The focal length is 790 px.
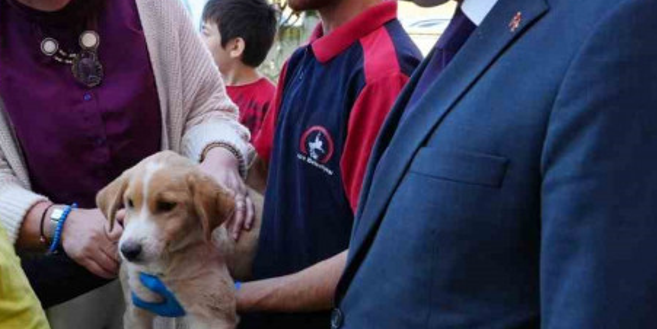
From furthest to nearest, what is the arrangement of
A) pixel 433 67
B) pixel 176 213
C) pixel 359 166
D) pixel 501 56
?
1. pixel 176 213
2. pixel 359 166
3. pixel 433 67
4. pixel 501 56

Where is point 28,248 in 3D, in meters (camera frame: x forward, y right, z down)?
(2.67, -1.04, 0.29)

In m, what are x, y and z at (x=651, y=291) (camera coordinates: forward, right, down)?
(1.02, 0.39, 0.15)

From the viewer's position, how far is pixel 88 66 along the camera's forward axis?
279cm

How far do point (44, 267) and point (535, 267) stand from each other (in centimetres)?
196

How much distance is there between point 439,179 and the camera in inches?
49.2

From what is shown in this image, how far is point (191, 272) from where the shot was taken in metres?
2.69

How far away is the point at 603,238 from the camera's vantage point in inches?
40.6

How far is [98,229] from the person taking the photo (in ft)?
8.54

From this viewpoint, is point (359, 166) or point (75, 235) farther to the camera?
point (75, 235)

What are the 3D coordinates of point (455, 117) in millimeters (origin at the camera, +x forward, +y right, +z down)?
(1272, 195, -75)

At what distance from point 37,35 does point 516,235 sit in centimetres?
213

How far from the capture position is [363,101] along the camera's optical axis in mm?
2133

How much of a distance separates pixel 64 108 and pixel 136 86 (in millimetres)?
271

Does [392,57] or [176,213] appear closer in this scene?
[392,57]

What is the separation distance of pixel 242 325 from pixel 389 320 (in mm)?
1415

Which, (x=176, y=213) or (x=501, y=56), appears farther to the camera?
(x=176, y=213)

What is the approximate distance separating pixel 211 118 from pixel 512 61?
2004 millimetres

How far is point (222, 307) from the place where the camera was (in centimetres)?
259

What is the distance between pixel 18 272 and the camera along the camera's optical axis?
7.05 ft

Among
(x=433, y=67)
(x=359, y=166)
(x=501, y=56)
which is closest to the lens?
(x=501, y=56)

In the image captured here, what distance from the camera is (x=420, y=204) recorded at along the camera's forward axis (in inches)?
50.2

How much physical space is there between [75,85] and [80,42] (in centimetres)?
16
